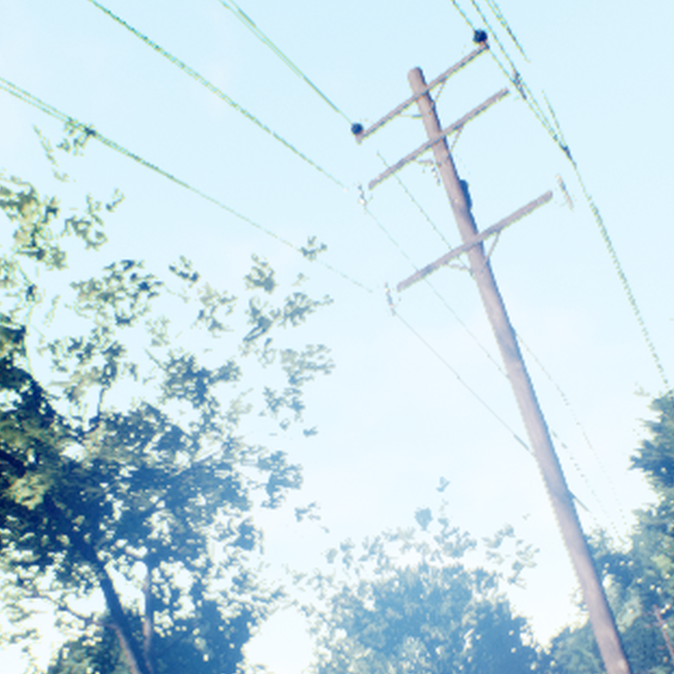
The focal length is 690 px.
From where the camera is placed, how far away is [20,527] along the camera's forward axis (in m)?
22.4

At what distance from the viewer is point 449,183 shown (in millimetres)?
8733

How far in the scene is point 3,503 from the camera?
861 inches

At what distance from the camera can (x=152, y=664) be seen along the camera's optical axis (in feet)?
73.2

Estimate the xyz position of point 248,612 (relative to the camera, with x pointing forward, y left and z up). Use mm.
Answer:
(26779, 3534, -11131)

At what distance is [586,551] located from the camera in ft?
19.2

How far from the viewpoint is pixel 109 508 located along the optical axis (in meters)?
24.8

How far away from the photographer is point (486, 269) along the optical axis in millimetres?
7884

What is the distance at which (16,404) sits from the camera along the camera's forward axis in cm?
2382

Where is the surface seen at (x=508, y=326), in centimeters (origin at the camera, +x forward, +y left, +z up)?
(741, -186, 6)

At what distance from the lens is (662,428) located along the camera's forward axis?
91.7 feet

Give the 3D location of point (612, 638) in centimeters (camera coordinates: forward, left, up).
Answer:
(536, -237, -260)
